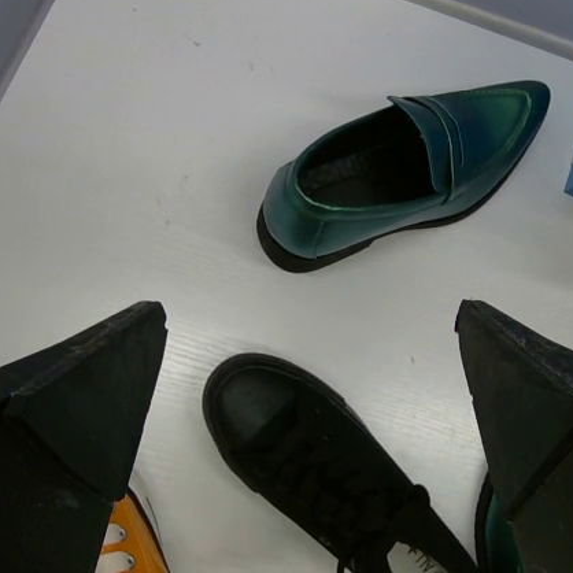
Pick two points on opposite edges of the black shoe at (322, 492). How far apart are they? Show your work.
Physical span ≈ 7.6 cm
Edge pixels: (294, 521), (375, 440)
Apparent span = sqrt((375 - 294)^2 + (521 - 440)^2) = 115 px
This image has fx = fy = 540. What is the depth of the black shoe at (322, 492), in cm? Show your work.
Depth = focal length * physical span / apparent span = 540 * 7.6 / 115 = 35.7 cm
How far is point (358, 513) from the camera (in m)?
0.343
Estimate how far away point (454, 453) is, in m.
0.424
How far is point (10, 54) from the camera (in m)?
0.476
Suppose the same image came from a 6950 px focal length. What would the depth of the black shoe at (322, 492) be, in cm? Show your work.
Depth = focal length * physical span / apparent span = 6950 * 7.6 / 115 = 459.3 cm
